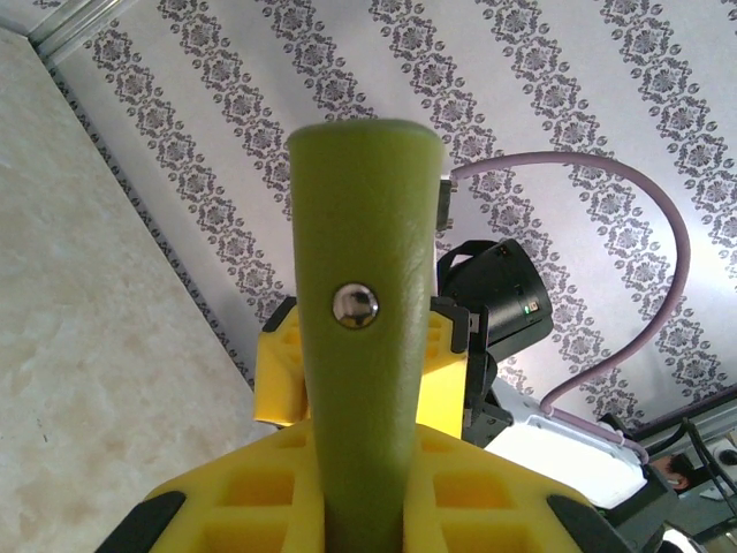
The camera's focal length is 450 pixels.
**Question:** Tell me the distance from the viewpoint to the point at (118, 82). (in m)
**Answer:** 0.714

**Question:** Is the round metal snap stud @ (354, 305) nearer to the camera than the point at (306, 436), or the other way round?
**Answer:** round metal snap stud @ (354, 305)

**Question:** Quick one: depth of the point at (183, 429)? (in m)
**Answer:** 0.521

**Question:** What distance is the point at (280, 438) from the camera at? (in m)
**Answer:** 0.083

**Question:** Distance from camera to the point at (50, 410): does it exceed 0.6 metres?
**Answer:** no

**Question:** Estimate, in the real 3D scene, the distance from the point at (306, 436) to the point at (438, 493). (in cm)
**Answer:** 2.7

